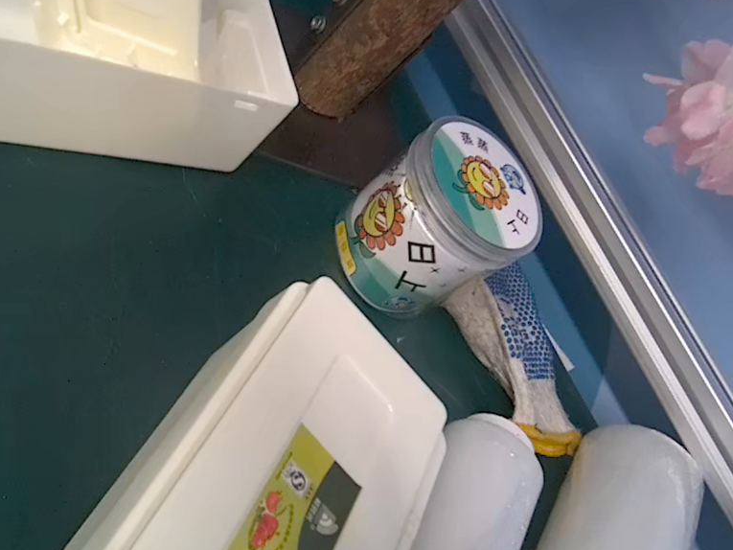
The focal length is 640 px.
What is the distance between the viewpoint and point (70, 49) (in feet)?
0.94

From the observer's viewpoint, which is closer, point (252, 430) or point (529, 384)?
point (252, 430)

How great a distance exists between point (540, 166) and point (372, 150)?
0.12 metres

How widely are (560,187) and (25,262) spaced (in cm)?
36.7

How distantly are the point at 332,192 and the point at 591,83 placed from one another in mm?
197

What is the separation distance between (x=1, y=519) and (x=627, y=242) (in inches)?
16.30

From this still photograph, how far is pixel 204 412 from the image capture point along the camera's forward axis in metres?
0.21

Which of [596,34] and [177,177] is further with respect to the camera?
[596,34]

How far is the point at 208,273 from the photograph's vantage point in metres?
0.34

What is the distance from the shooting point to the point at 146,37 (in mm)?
294

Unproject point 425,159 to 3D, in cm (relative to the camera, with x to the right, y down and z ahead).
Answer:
(2.8, -5.8, 36.5)

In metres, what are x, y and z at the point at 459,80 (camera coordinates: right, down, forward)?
(0.065, -0.140, 0.536)

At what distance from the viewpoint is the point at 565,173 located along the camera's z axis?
0.49 m

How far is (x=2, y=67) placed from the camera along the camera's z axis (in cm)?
25.1

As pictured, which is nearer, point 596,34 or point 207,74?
point 207,74

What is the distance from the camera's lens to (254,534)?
0.20 meters

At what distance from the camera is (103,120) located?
0.996 feet

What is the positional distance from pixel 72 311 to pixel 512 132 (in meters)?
0.35

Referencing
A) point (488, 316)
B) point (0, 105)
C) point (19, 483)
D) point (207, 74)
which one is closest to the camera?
point (19, 483)

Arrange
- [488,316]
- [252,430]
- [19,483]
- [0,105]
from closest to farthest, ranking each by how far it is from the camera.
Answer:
[252,430]
[19,483]
[0,105]
[488,316]

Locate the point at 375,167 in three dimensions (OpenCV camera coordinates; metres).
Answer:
(0.002, -0.073, 0.483)

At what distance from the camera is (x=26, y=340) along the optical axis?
25.7cm

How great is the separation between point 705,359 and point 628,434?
0.07 m
